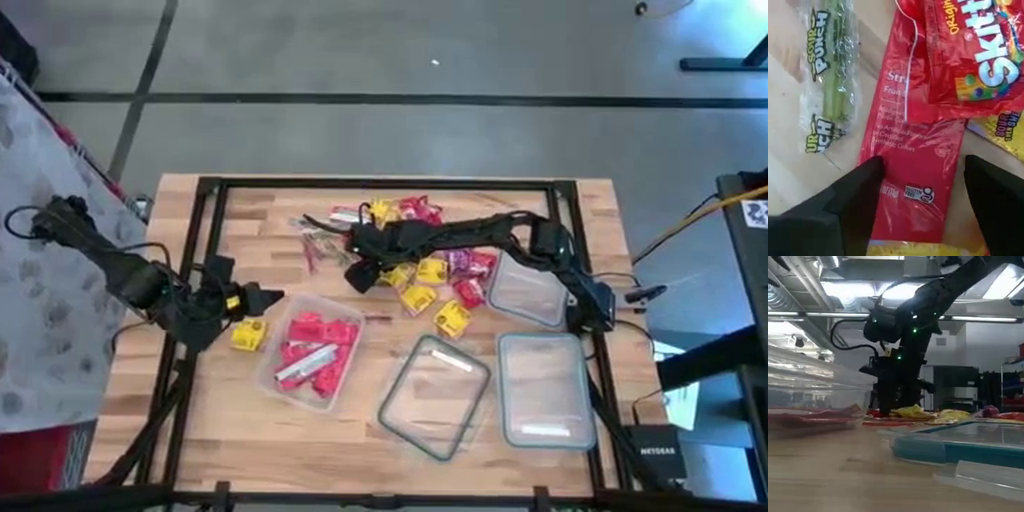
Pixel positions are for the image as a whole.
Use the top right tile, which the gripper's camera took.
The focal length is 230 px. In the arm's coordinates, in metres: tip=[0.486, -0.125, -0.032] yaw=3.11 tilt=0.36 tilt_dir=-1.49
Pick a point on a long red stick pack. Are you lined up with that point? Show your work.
Long red stick pack: at (911, 170)
Where the gripper would land: (926, 167)
Offset right in the image ≈ -0.007 m
Offset up in the image ≈ -0.001 m
Image right, in the arm's axes = (cos(yaw), sin(yaw)) = (cos(3.11), sin(3.11)) = (-1.000, 0.032)
Image up, in the arm's axes = (-sin(yaw), cos(yaw)) = (-0.032, -1.000)
Move = offset right × image right + offset up × image up = -0.007 × (-1.000, 0.032) + (-0.001) × (-0.032, -1.000) = (0.007, 0.001) m
Goal = tip + move = (0.486, -0.125) + (0.007, 0.001) = (0.493, -0.124) m
Distance to move = √(0.007² + 0.001²) = 0.007 m
Lined up (within 0.02 m)? 0.007 < 0.02, so yes
